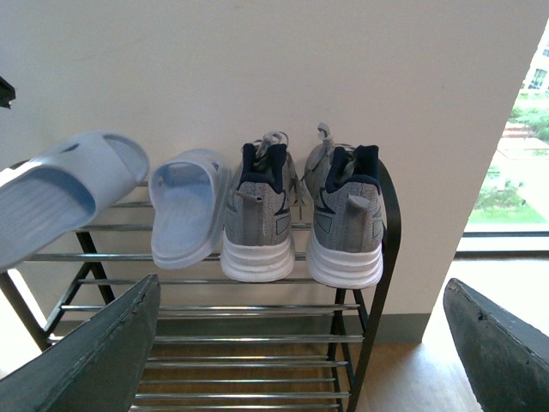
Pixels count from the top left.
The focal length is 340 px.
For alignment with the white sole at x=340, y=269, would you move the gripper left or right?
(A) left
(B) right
(B) right
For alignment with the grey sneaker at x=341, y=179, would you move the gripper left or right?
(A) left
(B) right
(B) right
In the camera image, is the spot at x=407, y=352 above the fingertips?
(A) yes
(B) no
(B) no
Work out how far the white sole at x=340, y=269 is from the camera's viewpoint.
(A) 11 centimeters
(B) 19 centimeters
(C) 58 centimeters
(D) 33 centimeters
(D) 33 centimeters
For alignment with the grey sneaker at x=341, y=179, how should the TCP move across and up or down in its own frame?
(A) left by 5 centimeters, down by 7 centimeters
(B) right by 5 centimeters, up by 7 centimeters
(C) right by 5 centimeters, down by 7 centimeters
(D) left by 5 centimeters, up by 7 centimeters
(C) right by 5 centimeters, down by 7 centimeters
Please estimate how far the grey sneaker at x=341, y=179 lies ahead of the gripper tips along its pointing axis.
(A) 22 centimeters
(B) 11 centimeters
(A) 22 centimeters
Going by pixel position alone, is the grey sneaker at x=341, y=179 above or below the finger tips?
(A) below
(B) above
(B) above
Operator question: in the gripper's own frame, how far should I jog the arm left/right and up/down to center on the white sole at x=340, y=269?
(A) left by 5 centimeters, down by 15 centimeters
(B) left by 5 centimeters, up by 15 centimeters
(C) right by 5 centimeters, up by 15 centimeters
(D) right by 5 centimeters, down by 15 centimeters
(D) right by 5 centimeters, down by 15 centimeters
